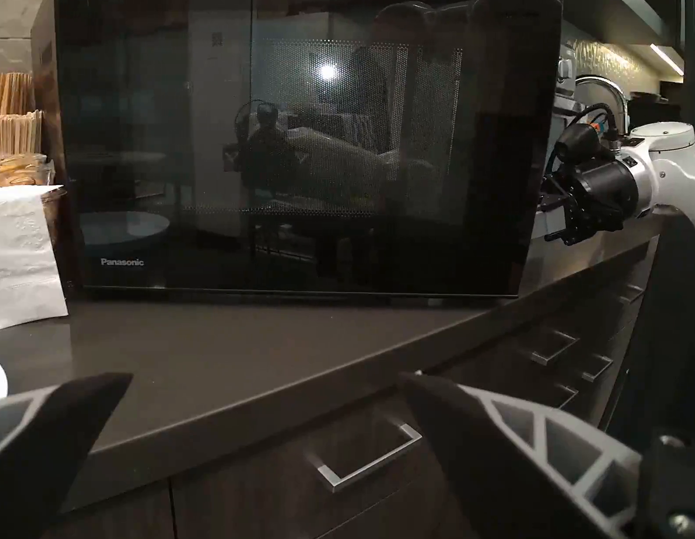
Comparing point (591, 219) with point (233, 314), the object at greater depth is point (591, 219).
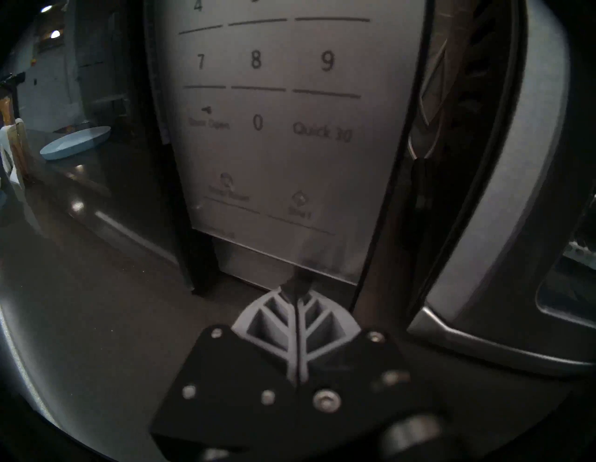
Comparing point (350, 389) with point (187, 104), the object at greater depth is point (187, 104).
